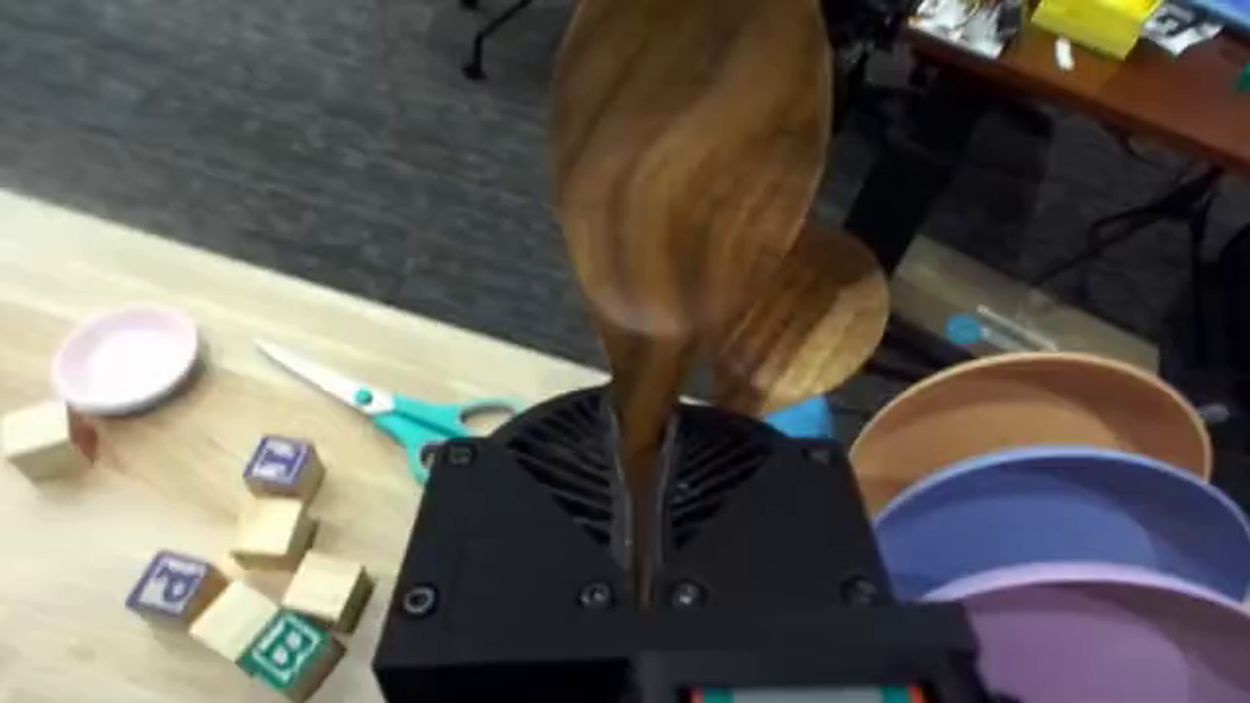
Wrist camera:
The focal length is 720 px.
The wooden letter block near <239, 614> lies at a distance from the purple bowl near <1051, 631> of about 38.1 centimeters.
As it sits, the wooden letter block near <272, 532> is 3.2 centimeters tall.
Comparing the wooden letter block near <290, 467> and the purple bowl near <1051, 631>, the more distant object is the wooden letter block.
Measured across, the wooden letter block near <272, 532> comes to 3.8 centimeters.
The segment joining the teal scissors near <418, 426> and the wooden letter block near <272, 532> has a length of 10.7 centimeters.
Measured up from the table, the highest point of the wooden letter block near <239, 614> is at 3.1 centimeters.
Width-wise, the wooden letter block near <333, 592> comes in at 3.8 centimeters.
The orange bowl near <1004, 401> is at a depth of 38.2 centimeters.
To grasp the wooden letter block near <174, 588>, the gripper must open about 3.5 centimeters.
